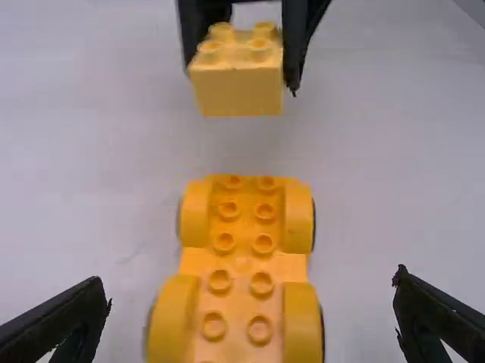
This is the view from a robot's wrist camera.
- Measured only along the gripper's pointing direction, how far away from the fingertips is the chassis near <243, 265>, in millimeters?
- 21mm
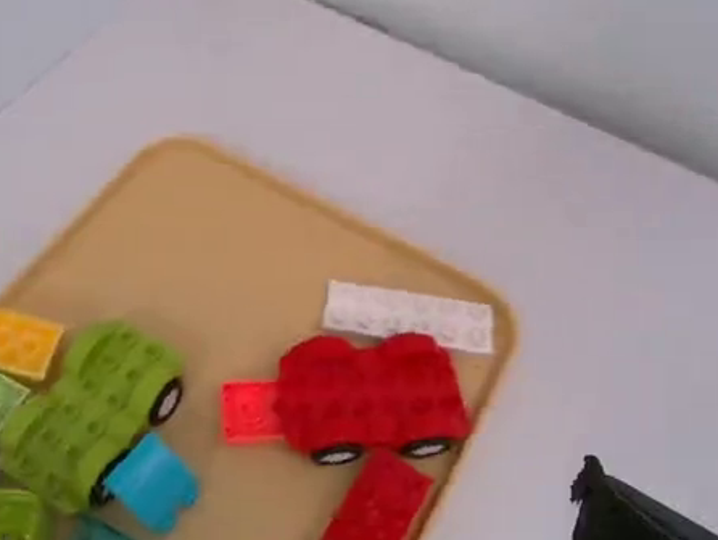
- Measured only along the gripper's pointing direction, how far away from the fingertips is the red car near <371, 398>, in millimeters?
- 188mm
